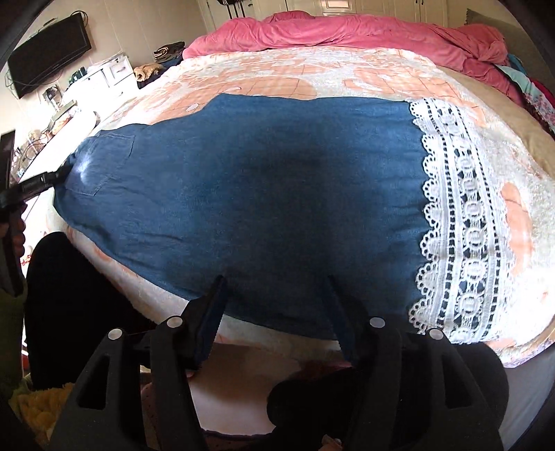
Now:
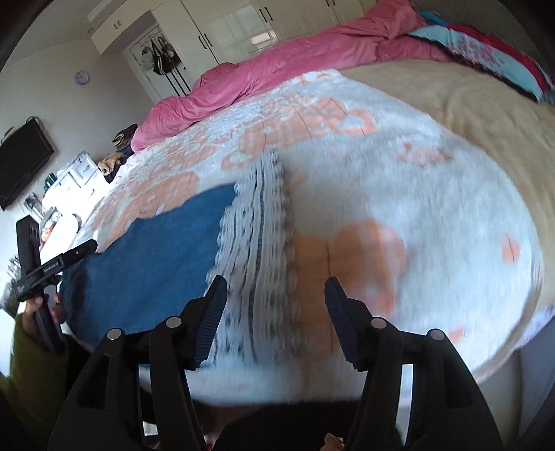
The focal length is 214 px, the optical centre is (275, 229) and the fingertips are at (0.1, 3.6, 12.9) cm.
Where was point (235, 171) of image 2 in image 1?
[368, 94]
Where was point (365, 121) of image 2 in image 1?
[478, 115]
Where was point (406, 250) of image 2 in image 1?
[530, 218]
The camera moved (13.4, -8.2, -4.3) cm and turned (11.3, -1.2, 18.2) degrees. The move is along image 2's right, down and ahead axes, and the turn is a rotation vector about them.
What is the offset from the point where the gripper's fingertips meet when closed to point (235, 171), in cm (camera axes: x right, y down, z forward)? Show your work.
In image 1: (368, 94)
Lens distortion: too large to triangulate
Depth: about 30.3 cm
Right of the camera: about -5.9 cm
Down from the camera: about -8.5 cm
Offset = (right, down, depth) - fingertips = (-5.9, -8.5, 30.3) - (0.1, 3.6, 12.9) = (-6.0, -12.1, 17.4) cm
Would the fingertips close on that exact spot? no
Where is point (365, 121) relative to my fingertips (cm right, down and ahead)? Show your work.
In image 1: (478, 115)
Lens distortion: too large to triangulate
Depth: about 25.4 cm
Right of the camera: about 12.7 cm
Down from the camera: about -15.2 cm
Offset = (right, down, depth) - fingertips = (12.7, -15.2, 25.4) - (0.1, 3.6, 12.9) = (12.6, -18.8, 12.5) cm
Would the fingertips close on that exact spot? no
